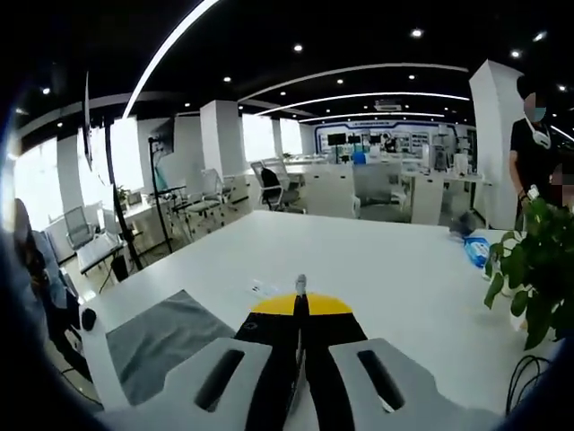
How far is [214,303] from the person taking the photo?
0.44 m

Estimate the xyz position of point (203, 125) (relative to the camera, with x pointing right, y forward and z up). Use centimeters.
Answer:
(-233.8, 400.1, 211.5)

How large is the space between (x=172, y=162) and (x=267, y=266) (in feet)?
15.03

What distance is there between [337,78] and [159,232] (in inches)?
189.62

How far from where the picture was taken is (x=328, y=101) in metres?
5.18

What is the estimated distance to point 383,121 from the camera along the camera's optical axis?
207.13 inches

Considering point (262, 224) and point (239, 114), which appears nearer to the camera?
point (262, 224)

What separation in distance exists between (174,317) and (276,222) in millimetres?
691

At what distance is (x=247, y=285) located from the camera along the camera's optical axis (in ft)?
1.67

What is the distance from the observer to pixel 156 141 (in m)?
1.50

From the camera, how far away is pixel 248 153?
17.316 ft

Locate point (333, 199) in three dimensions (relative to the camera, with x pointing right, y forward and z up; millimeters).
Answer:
(522, 2673, 143)

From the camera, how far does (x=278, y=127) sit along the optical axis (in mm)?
5632

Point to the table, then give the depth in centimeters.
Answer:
(377, 260), 56.3 centimeters

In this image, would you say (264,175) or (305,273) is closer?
(305,273)

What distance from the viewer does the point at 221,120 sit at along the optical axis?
386.6 cm

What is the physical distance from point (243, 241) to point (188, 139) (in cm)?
469.4

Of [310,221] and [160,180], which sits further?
[160,180]
